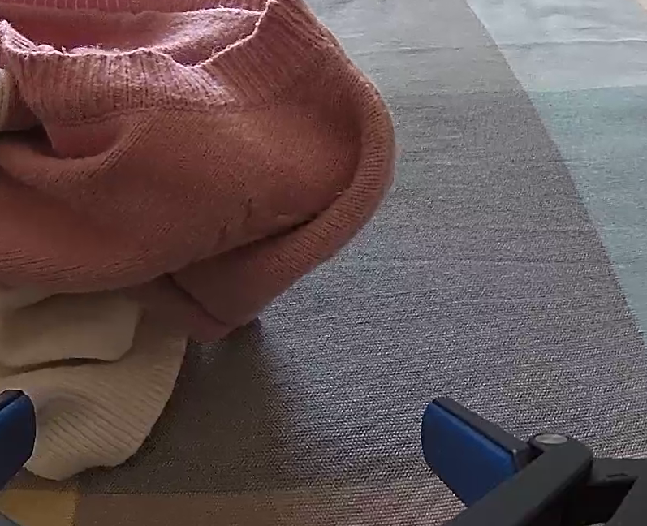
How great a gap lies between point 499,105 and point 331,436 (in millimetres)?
224

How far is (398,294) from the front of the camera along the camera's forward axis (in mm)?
251

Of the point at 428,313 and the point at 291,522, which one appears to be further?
the point at 428,313

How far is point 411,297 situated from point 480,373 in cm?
4.5

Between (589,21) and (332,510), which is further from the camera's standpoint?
(589,21)

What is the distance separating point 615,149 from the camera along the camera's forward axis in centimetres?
30.5

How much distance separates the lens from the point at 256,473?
7.96 inches

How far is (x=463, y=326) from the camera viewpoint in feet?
0.782

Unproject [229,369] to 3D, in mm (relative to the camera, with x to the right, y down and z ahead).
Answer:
(-36, 42, 231)

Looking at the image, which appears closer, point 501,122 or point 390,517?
point 390,517

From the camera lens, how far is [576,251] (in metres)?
0.260

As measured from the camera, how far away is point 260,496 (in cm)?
19.6

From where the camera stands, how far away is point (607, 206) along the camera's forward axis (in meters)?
0.277

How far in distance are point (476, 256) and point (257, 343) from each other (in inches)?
4.05

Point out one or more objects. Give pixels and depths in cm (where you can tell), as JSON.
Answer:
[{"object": "bed", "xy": [534, 125], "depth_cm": 32.3}, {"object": "sweater", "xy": [56, 190]}]

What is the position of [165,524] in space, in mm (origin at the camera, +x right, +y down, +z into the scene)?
(-52, 91, 189)

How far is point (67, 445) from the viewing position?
0.187m

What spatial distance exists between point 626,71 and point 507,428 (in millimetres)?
278
